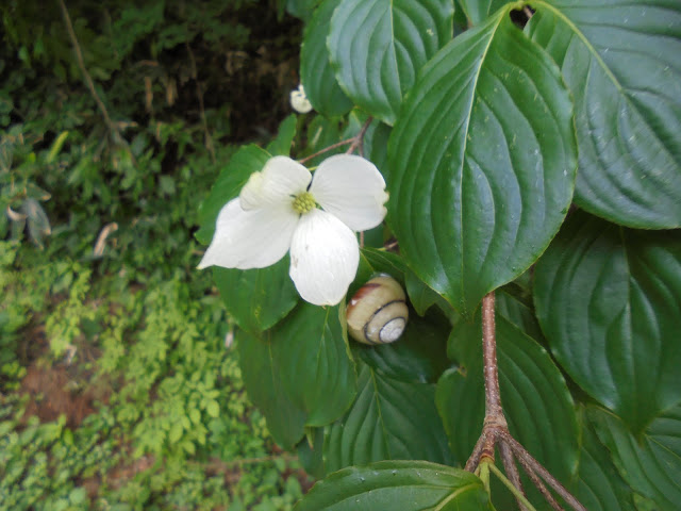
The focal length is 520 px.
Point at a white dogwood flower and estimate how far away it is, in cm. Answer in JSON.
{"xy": [301, 223], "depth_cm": 17.7}
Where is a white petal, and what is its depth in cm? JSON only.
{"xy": [249, 237], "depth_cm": 16.5}
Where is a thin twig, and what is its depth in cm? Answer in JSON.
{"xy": [491, 363], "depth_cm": 16.0}
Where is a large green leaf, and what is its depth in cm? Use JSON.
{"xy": [481, 163], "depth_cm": 14.6}
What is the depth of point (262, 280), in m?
0.201
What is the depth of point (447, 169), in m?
0.151
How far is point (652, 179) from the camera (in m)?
0.141
